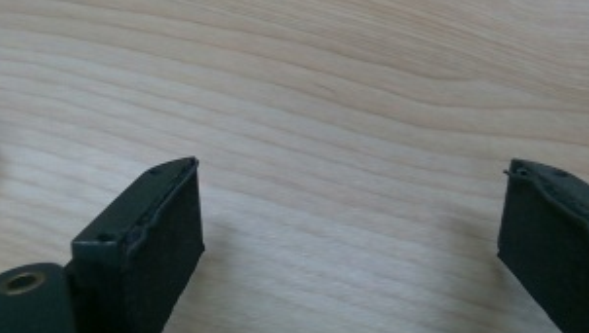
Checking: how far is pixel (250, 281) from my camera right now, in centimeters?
about 10.6 cm
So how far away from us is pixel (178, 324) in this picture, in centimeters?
about 10.2 cm
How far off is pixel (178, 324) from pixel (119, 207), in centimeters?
about 4.5 cm
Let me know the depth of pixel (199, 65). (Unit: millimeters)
about 134 mm
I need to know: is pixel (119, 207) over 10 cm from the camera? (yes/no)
no
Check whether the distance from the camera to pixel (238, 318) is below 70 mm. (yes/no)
no
